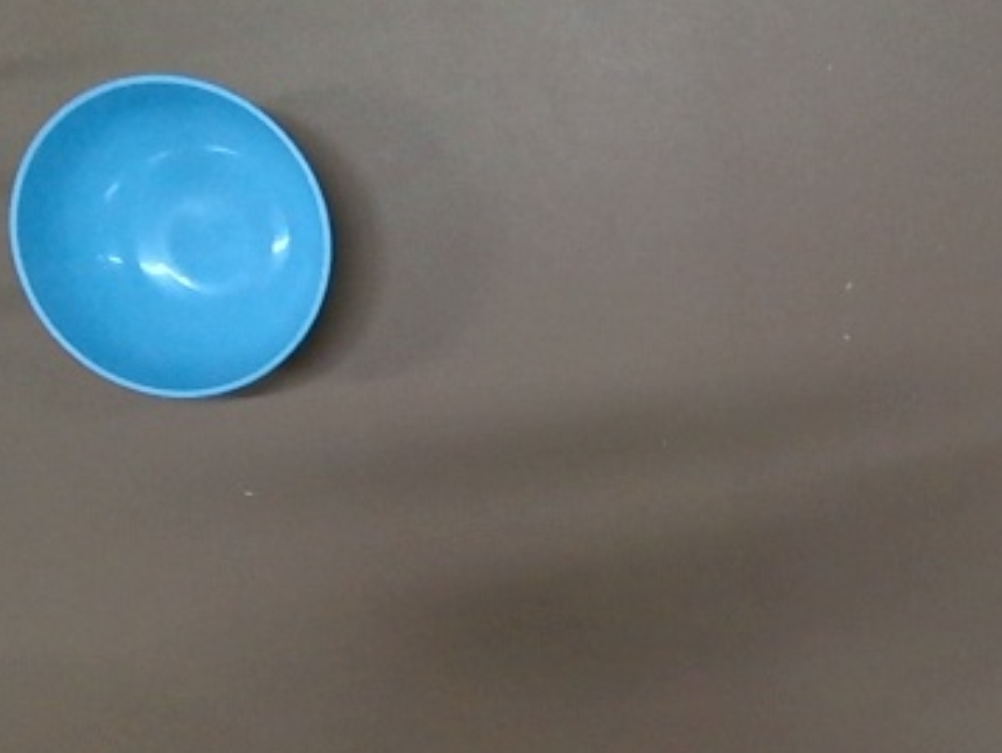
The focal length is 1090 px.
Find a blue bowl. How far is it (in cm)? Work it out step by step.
Location: (172, 222)
Edge pixels: (172, 76), (172, 396)
Span in pixels = 396 - 76 = 320 px
True span ≈ 13.8 cm
Distance = focal length × true span / span in pixels = 1090 × 13.8 / 320 = 47.0 cm
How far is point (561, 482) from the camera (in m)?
0.535
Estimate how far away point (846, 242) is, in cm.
51.5
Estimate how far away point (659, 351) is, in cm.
52.3
